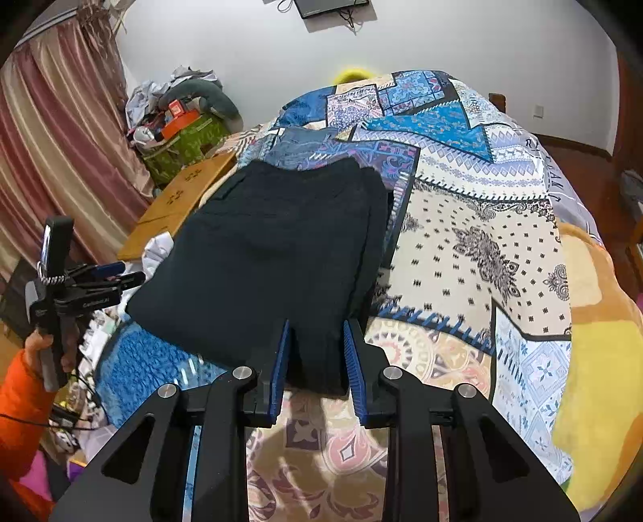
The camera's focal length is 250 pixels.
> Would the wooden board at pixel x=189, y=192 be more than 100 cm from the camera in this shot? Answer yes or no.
no
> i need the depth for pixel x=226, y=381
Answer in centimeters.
Roughly 7.0 cm from the viewpoint.
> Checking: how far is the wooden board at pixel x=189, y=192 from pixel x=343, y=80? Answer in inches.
45.9 in
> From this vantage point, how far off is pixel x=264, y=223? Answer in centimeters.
About 20.5 cm from the camera.
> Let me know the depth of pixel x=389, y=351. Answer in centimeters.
Somewhere near 13.6 cm.
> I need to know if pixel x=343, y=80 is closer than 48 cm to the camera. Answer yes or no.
no
